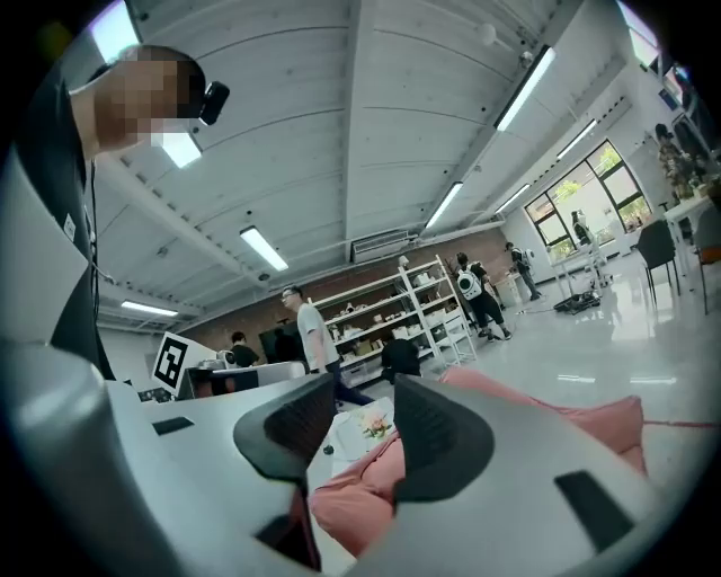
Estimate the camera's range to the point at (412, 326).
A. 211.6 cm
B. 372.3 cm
B
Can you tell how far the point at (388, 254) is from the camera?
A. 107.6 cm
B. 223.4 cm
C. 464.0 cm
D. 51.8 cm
C
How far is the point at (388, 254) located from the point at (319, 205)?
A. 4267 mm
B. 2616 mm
B
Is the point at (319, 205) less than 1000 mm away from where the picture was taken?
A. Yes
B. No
B
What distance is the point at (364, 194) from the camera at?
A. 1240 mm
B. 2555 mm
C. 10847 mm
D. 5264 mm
B
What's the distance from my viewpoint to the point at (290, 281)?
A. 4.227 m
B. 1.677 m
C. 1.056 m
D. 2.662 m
A
